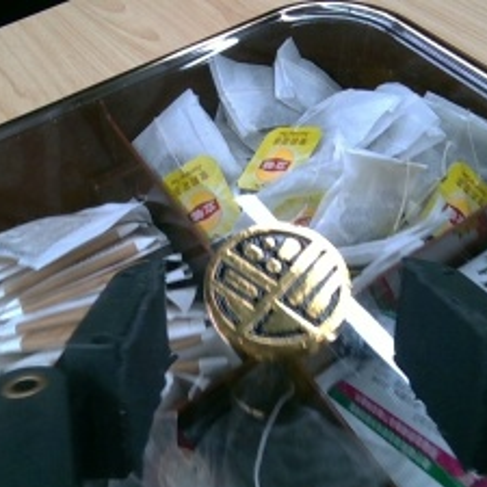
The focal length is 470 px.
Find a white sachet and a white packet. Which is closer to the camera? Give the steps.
White sachet: pixel (180, 137), depth ≈ 19.1 cm
White packet: pixel (358, 213), depth ≈ 16.0 cm
Depths: 16.0 < 19.1
Answer: white packet
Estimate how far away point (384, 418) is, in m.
0.133
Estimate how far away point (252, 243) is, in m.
0.110
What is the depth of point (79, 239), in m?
0.169
